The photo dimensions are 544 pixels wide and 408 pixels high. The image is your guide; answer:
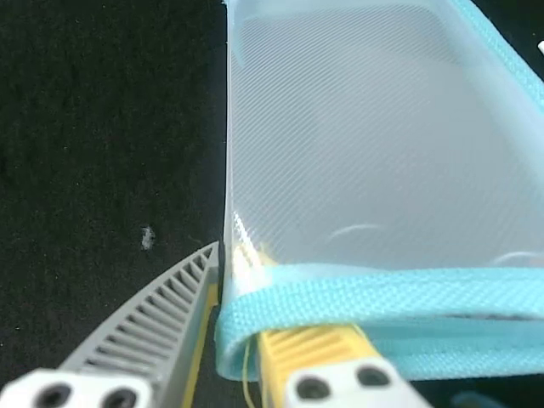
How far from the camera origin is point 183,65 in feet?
0.80

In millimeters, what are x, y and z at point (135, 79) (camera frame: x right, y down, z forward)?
(-80, -76, 245)

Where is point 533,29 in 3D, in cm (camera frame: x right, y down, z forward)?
(16.5, -10.3, 23.3)

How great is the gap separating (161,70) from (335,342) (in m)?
0.21

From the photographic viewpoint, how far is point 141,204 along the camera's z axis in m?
0.24

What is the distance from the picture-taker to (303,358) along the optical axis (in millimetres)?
86

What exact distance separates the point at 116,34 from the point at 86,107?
51 mm

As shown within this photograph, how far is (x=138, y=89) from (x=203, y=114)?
4.4 cm

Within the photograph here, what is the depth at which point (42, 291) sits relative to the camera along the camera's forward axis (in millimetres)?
234

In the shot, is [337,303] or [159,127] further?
[159,127]

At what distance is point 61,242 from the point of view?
23.6 centimetres

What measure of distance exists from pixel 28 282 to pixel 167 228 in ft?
0.30

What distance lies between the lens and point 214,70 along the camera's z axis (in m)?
0.24

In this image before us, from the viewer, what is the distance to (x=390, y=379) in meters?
0.07

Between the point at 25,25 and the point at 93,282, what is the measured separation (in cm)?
17.4

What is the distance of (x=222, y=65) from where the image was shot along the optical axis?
9.53 inches

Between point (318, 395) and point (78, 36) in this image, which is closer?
point (318, 395)

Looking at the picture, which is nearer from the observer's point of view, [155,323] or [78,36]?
[155,323]

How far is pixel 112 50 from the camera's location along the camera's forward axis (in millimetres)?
247

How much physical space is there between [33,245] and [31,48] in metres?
0.13

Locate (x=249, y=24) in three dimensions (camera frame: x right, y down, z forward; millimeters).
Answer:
(-7, -103, 228)
